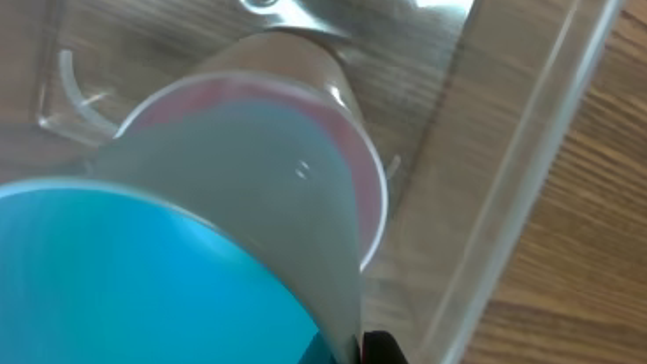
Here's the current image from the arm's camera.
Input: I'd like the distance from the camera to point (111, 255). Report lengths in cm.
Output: 12.9 centimetres
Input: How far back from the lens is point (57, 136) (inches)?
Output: 9.8 inches
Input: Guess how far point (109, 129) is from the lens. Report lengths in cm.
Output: 24.7 centimetres
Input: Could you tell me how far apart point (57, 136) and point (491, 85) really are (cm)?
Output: 18.6 centimetres
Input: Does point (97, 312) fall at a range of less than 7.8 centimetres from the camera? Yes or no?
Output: no
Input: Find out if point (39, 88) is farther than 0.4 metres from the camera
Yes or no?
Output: no
